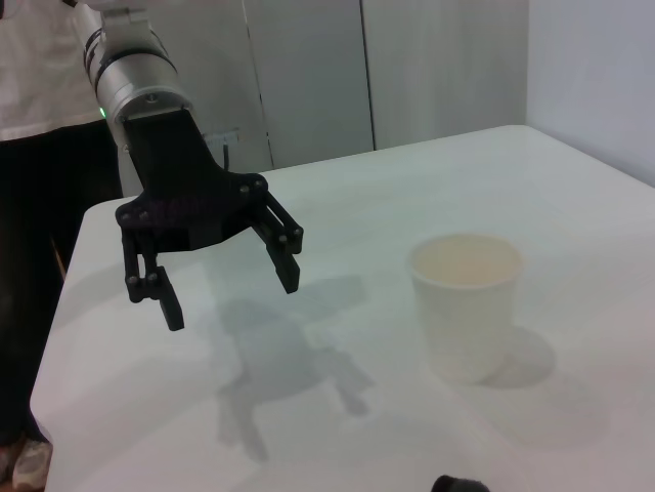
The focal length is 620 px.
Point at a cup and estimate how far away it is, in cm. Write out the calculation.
Pixel: (465, 274)
Endpoints: (466, 234), (466, 382)
Size in the image = 382 - 234 = 148 px
Physical size ≈ 10.1 cm
Distance = focal length × physical size / size in the image = 620 × 10.1 / 148 = 42.3 cm
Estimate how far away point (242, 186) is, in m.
0.371
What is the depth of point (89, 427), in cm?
41.8
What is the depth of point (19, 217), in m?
1.124
